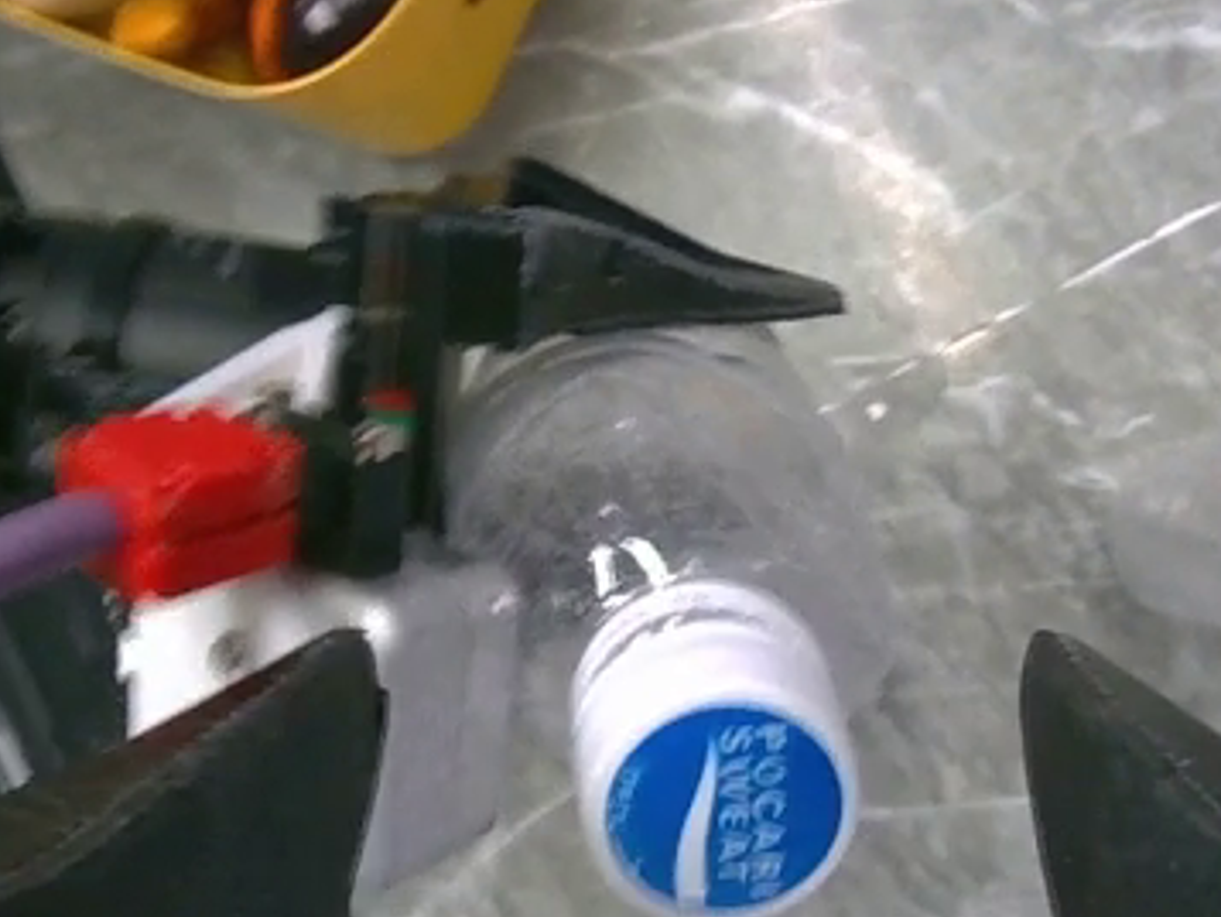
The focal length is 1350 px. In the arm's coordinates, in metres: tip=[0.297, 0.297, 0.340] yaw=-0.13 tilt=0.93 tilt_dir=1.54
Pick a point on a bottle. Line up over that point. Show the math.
Bottle: at (661, 487)
Spot straight below the gripper: (695, 665)
Gap right in the image ~ -0.011 m
Gap up in the image ~ 0.022 m
Image right, in the arm's axes = (cos(yaw), sin(yaw)) = (cos(-0.13), sin(-0.13)) = (0.992, -0.130)
Image up, in the arm's axes = (-sin(yaw), cos(yaw)) = (0.130, 0.992)
Move = gap right * image right + gap up * image up = -0.011 * (0.992, -0.130) + 0.022 * (0.130, 0.992) = (-0.008, 0.023) m
Goal = tip + move = (0.297, 0.297) + (-0.008, 0.023) = (0.289, 0.320) m
Distance to move = sqrt((-0.008)**2 + 0.023**2) = 0.024 m
Already lined up (within 0.02 m)? 0.024 >= 0.02, so no
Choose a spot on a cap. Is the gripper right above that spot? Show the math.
Cap: at (713, 761)
Spot straight below the gripper: (695, 665)
Gap right in the image ~ 0.004 m
Gap up in the image ~ -0.009 m
Image right, in the arm's axes = (cos(yaw), sin(yaw)) = (cos(-0.13), sin(-0.13)) = (0.992, -0.130)
Image up, in the arm's axes = (-sin(yaw), cos(yaw)) = (0.130, 0.992)
Move = gap right * image right + gap up * image up = 0.004 * (0.992, -0.130) + (-0.009) * (0.130, 0.992) = (0.003, -0.009) m
Goal = tip + move = (0.297, 0.297) + (0.003, -0.009) = (0.300, 0.288) m
Distance to move = sqrt(0.003**2 + (-0.009)**2) = 0.009 m
Lined up (within 0.02 m)? 0.009 < 0.02, so yes
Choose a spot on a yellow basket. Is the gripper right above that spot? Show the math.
Yellow basket: at (412, 87)
Spot straight below the gripper: (695, 665)
Gap right in the image ~ -0.137 m
Gap up in the image ~ 0.162 m
Image right, in the arm's axes = (cos(yaw), sin(yaw)) = (cos(-0.13), sin(-0.13)) = (0.992, -0.130)
Image up, in the arm's axes = (-sin(yaw), cos(yaw)) = (0.130, 0.992)
Move = gap right * image right + gap up * image up = -0.137 * (0.992, -0.130) + 0.162 * (0.130, 0.992) = (-0.115, 0.179) m
Goal = tip + move = (0.297, 0.297) + (-0.115, 0.179) = (0.182, 0.476) m
Distance to move = sqrt((-0.115)**2 + 0.179**2) = 0.213 m
Lined up (within 0.02 m)? 0.213 >= 0.02, so no
